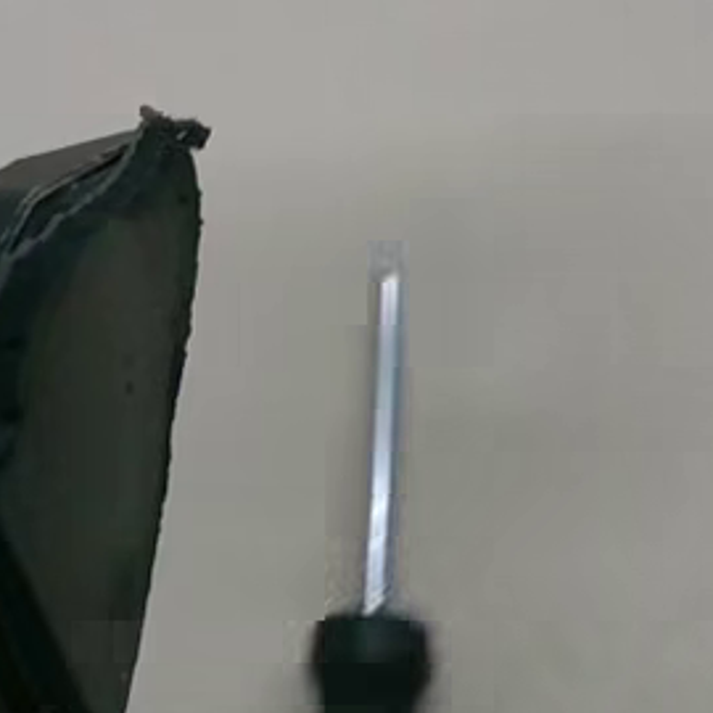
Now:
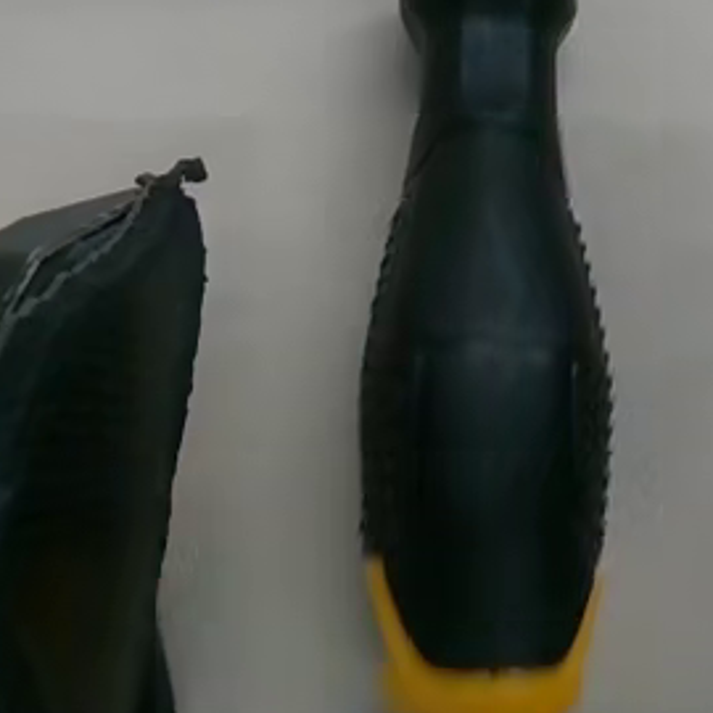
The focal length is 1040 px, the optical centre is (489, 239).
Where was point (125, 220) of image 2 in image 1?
on the gripper
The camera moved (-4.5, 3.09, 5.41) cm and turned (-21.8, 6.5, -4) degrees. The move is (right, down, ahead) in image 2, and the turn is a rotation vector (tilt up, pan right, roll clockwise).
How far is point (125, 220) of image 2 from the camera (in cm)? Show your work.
Match in image 1: it moves with the camera, so can't triangulate
Estimated depth ≈ 8.2 cm
